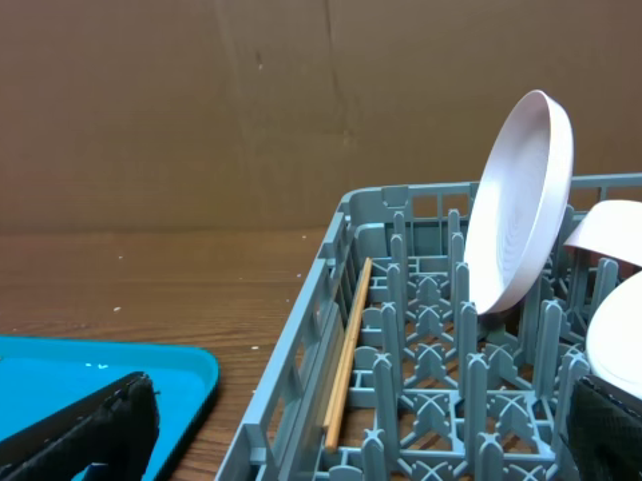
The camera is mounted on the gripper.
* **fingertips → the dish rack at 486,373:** 6.4 inches
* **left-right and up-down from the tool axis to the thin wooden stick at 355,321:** left by 0.3 inches; down by 6.1 inches
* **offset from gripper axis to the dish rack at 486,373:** right by 2.7 inches; down by 3.7 inches
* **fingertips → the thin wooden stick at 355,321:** 11.5 inches
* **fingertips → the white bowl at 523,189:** 12.9 inches
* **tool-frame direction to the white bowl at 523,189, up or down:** down
